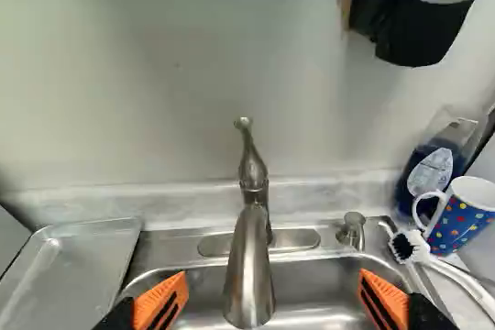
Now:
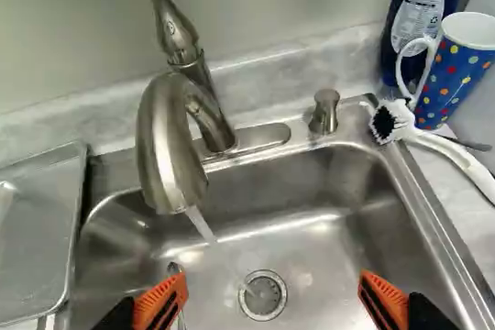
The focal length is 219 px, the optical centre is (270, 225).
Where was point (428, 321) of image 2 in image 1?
on the gripper
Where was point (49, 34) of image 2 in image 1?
[148, 143]
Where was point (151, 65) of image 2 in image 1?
[217, 174]
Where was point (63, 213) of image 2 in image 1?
[101, 279]
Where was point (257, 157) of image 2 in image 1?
[290, 256]
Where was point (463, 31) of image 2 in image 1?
[469, 193]
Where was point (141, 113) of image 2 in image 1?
[235, 241]
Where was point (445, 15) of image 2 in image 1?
[453, 176]
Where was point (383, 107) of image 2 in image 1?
[402, 234]
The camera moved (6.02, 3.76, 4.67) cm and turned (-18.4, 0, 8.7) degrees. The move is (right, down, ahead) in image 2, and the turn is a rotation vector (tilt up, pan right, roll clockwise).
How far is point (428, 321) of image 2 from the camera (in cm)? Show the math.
Match in image 1: it moves with the camera, so can't triangulate
Estimated depth: about 10.8 cm
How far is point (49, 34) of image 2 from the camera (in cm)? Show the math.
Match in image 1: (148, 143)
Lens distortion: too large to triangulate
Estimated depth: about 28.9 cm
